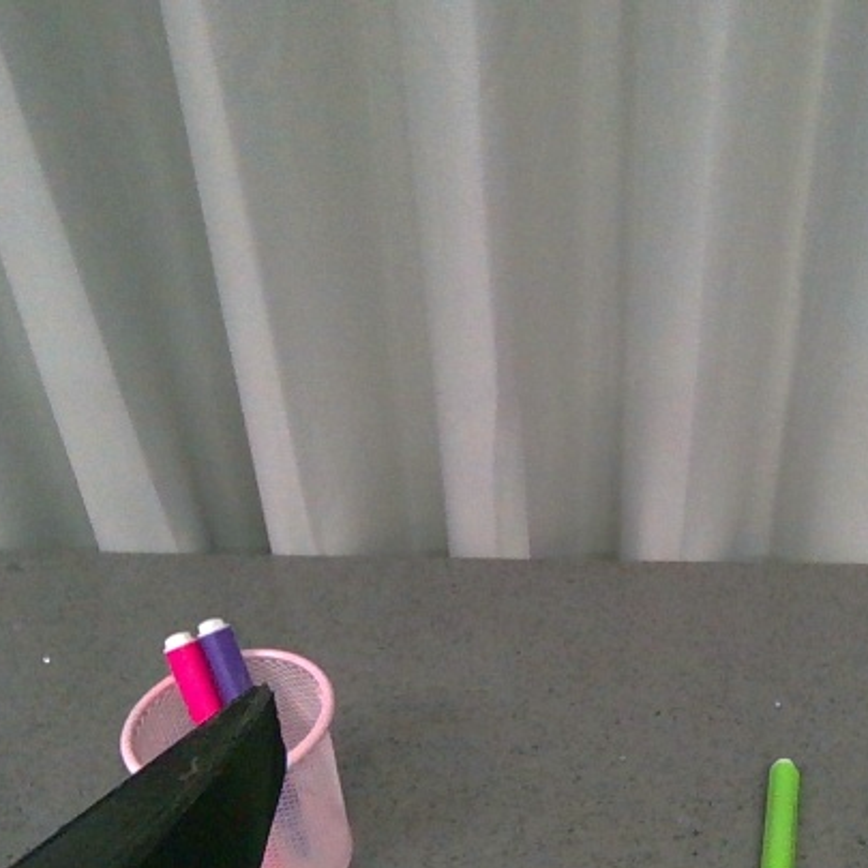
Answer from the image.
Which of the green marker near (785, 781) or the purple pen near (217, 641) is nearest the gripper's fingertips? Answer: Looks like the purple pen.
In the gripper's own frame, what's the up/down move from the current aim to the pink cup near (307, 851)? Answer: Target offset 0.238 meters down.
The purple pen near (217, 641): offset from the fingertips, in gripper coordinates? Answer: The fingertips will meet the purple pen near (217, 641) after a gripper-frame move of 0.145 meters left, 0.147 meters down and 0.202 meters forward.
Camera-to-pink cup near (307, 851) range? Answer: That's 0.369 meters.
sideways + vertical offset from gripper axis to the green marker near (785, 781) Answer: Move the gripper 0.115 meters right and 0.270 meters down.
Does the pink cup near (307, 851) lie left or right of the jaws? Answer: Easy: left.
